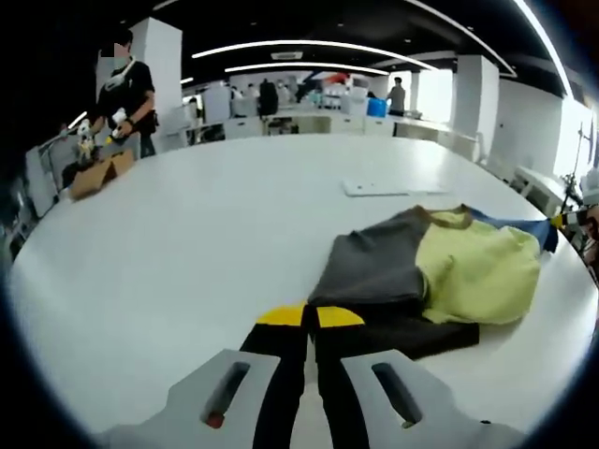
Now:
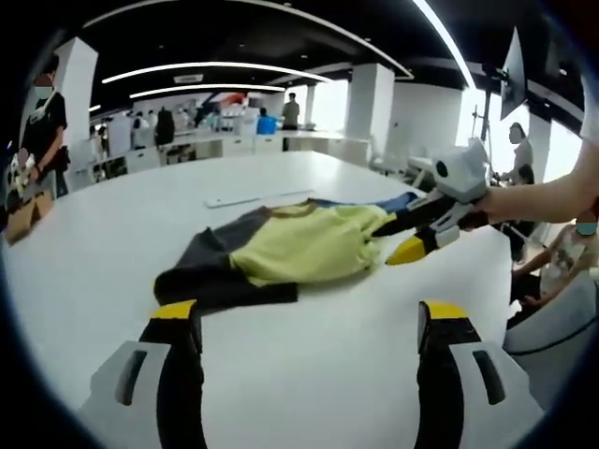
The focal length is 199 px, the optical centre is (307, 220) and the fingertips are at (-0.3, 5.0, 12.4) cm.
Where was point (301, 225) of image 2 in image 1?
[481, 244]
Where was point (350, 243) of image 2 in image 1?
[533, 280]
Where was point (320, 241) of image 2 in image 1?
[502, 271]
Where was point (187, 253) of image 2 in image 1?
[336, 259]
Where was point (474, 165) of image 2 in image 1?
out of view
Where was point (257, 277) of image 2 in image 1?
[435, 309]
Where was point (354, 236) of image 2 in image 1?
[536, 271]
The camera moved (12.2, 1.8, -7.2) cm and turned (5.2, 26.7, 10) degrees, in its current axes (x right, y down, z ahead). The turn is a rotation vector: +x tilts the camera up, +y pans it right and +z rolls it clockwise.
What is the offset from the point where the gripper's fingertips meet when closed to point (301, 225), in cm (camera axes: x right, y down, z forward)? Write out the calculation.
In image 1: (481, 244)
Lens distortion: too large to triangulate
Depth by eye ≈ 29.1 cm
Right of the camera ≈ -0.9 cm
Down from the camera ≈ 0.9 cm
Offset = (right, down, depth) - fingertips = (-0.9, 0.9, 29.1) - (-0.3, 5.0, 12.4) = (-0.6, -4.1, 16.7) cm
If I closed now, would that point be between the fingertips? no
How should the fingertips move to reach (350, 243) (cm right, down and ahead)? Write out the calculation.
In image 1: (533, 280)
Lens distortion: too large to triangulate
Depth by eye ≈ 25.2 cm
Right of the camera ≈ 5.5 cm
Down from the camera ≈ 3.1 cm
Offset = (right, down, depth) - fingertips = (5.5, 3.1, 25.2) - (-0.3, 5.0, 12.4) = (5.8, -1.9, 12.8) cm
If I closed now, would that point be between the fingertips? no
